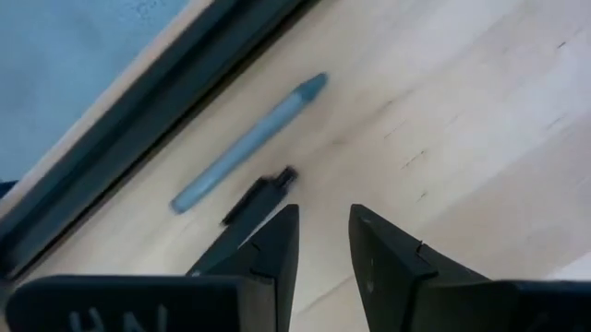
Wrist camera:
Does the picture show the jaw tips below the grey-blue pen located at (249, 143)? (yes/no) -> yes
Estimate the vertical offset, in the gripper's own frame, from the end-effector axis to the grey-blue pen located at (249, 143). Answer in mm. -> 23 up
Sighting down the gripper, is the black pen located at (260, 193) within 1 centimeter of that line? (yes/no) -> no
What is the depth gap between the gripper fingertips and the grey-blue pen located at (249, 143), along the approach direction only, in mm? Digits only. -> 25
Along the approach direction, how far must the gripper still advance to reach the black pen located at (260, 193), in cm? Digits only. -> 2.1
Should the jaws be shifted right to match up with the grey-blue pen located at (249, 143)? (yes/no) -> no
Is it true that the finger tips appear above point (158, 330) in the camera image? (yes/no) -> yes
